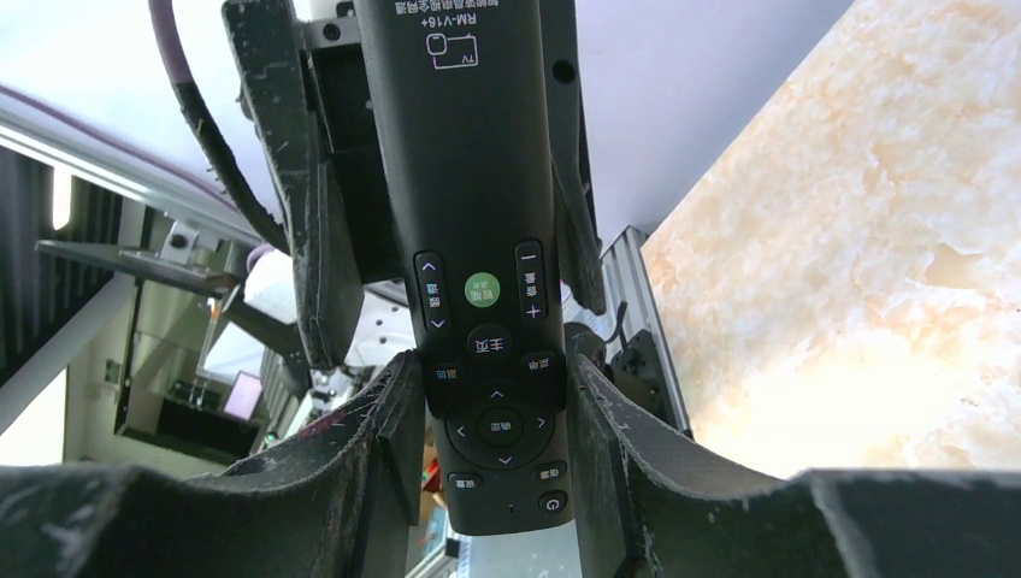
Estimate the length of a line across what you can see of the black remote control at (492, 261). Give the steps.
True size: about 3.6 cm
Edges: (405, 269), (556, 256)
Apparent size = sqrt((556 - 405)^2 + (269 - 256)^2) = 152 px
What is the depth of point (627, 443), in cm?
8.4
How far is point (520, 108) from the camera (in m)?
0.110
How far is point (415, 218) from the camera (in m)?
0.118
